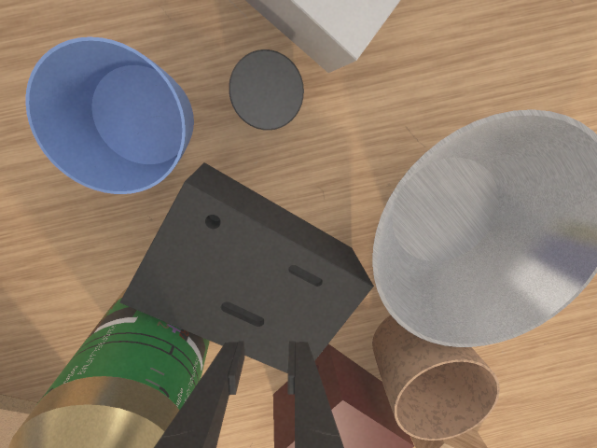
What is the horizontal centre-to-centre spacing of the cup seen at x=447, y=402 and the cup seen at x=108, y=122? approximately 9.2 inches
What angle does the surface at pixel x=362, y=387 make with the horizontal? approximately 90°
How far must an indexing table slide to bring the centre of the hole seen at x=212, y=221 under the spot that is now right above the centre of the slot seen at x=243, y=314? approximately 2.1 inches
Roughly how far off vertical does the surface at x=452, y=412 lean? approximately 2°
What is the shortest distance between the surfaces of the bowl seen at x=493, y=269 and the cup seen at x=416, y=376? approximately 0.4 inches
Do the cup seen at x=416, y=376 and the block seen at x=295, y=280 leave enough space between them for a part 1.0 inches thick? yes
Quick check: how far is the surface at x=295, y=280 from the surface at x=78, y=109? approximately 5.3 inches
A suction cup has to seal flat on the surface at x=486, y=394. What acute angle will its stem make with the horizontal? approximately 1°
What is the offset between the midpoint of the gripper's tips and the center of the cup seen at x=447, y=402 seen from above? approximately 5.5 inches
